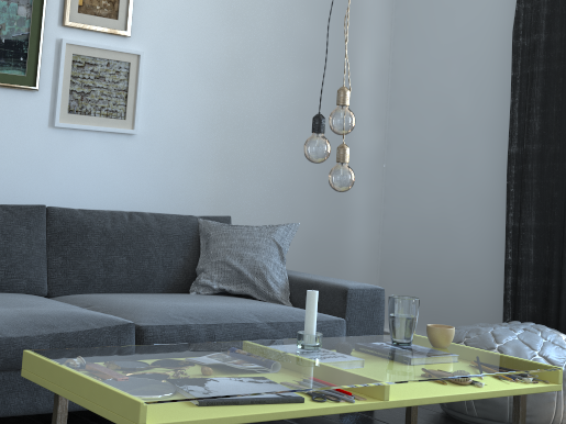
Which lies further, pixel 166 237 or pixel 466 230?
pixel 466 230

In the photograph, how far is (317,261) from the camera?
212 inches

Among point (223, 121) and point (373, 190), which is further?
point (373, 190)

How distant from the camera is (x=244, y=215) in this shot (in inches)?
199

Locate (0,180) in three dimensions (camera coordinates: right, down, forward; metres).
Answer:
(-1.24, -0.14, 4.23)

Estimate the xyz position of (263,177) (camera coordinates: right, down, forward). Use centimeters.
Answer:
(-11, -18, 512)

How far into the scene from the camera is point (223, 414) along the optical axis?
2179 mm

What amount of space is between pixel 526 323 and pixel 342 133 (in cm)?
186

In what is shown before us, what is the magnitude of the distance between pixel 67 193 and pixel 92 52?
26.4 inches

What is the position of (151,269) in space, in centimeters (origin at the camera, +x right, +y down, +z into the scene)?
(-57, 25, 421)

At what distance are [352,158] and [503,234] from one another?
0.98 metres

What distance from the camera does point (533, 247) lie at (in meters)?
4.64

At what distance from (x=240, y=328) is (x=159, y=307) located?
0.31m

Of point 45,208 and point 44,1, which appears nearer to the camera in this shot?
point 45,208

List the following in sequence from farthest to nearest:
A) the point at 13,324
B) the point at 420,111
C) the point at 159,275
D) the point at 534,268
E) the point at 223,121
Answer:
1. the point at 420,111
2. the point at 223,121
3. the point at 534,268
4. the point at 159,275
5. the point at 13,324

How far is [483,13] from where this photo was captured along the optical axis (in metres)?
5.11

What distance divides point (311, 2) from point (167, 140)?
1.19m

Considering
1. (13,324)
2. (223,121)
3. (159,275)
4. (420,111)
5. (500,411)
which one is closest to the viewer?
(13,324)

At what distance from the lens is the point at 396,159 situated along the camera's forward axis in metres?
5.59

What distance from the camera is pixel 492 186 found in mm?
5032

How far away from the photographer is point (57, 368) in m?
2.34

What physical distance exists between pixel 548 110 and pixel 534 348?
130 centimetres

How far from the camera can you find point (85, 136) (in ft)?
14.7
